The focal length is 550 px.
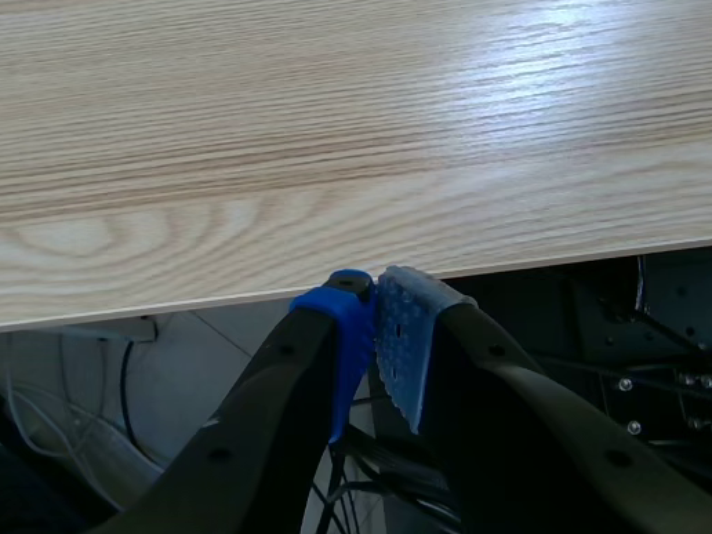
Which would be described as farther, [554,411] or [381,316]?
[381,316]

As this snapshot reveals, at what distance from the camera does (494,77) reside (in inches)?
7.82

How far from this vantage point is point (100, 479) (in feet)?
2.753

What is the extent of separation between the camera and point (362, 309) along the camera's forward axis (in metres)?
0.118

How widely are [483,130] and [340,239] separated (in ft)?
0.212

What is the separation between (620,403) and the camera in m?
0.385

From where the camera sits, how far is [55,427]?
2.793ft

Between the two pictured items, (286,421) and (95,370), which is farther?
(95,370)

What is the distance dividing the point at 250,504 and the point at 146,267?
0.141 metres

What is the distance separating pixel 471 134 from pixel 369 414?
26.9cm

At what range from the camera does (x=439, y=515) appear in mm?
358

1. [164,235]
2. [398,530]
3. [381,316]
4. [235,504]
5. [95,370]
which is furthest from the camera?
[95,370]

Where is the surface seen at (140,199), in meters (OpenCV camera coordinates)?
(-0.077, -0.024, 0.189)

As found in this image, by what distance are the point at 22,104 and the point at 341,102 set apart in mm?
119

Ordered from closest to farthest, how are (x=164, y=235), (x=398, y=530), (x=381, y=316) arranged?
1. (x=381, y=316)
2. (x=164, y=235)
3. (x=398, y=530)

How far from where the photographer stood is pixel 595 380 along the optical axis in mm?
393

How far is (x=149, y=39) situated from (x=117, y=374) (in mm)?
781

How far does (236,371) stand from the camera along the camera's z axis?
0.872 meters

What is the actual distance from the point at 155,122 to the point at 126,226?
40mm

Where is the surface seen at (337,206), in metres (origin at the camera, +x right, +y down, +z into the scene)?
(-0.007, -0.021, 0.190)

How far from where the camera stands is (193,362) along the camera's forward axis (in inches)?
34.36

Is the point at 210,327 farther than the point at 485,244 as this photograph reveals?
Yes

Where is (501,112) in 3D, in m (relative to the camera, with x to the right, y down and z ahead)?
(0.052, -0.055, 0.196)
